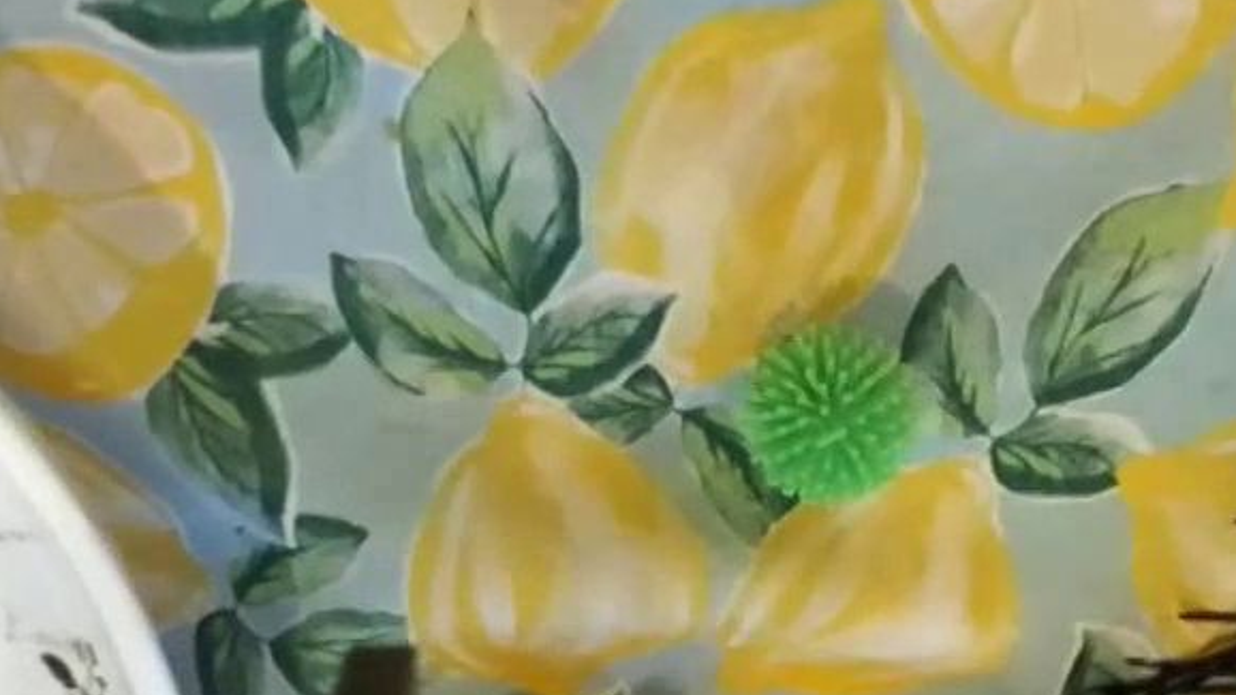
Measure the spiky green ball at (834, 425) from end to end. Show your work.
Actual span ≈ 4.1 cm
Opposite edges: (789, 335), (868, 492)
Span in the image = √((868 − 789)² + (492 − 335)²) = 176 px
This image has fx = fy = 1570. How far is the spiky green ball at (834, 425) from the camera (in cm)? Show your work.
Depth = focal length × actual span / span in the image = 1570 × 4.1 / 176 = 36.6 cm
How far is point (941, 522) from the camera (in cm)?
36.5
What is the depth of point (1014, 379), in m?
0.350
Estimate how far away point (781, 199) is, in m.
0.333
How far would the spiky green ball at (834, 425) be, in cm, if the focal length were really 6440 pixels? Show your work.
Depth = focal length × actual span / span in the image = 6440 × 4.1 / 176 = 150.0 cm
